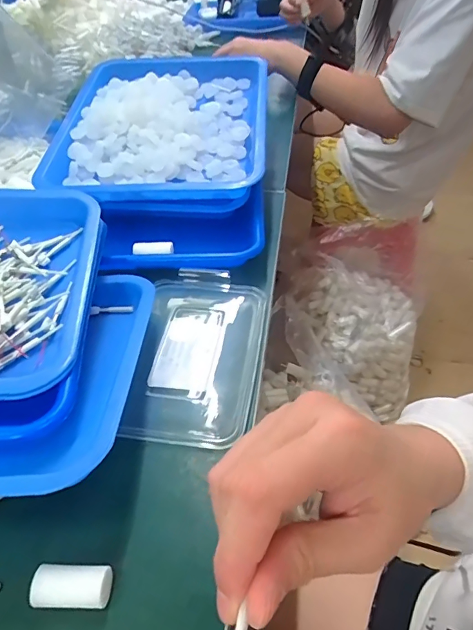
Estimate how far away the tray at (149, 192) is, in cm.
57.8
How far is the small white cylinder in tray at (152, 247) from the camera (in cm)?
45.9
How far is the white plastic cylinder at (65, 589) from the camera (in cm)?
24.9
